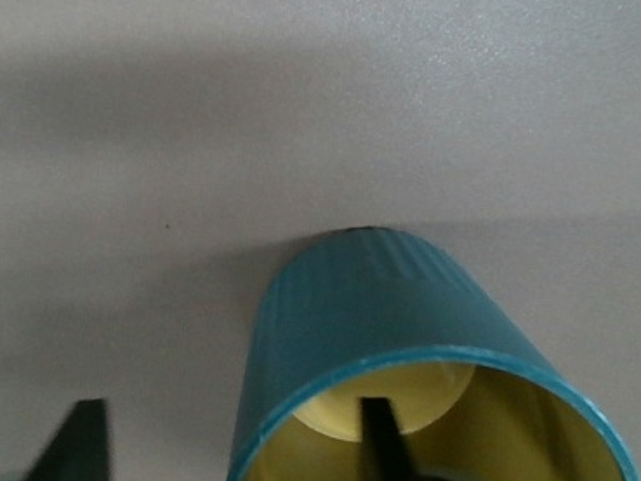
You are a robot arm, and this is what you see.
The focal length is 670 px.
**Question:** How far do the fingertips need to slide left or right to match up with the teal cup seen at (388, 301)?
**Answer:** 0.035 m to the right

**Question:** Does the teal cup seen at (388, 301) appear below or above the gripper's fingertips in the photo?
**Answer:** above

